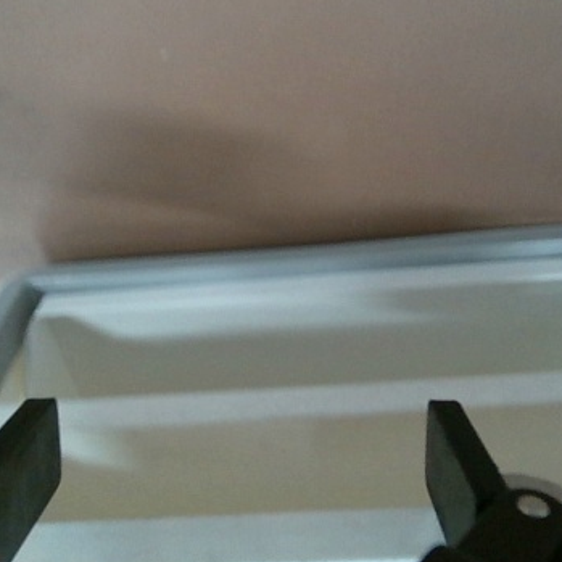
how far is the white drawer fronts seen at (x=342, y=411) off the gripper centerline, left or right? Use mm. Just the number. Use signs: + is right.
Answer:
30
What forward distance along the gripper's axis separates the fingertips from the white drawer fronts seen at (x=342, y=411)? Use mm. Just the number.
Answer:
37
